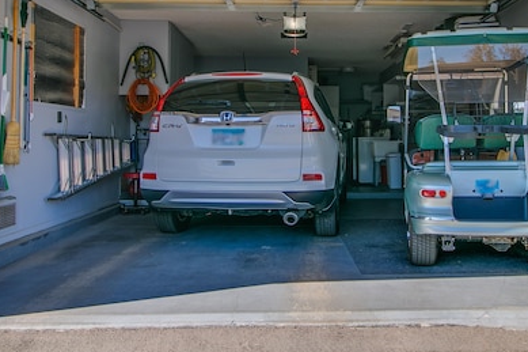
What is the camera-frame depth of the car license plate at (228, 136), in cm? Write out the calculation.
Edge pixels: (211, 136), (244, 137)
True size across the view ≈ 31.4 cm
Size in the image = sqrt((244 - 211)^2 + (137 - 136)^2) = 33 px
Focal length ≈ 530 px
Depth = focal length * true size / size in the image = 530 * 31.4 / 33 = 504.3 cm
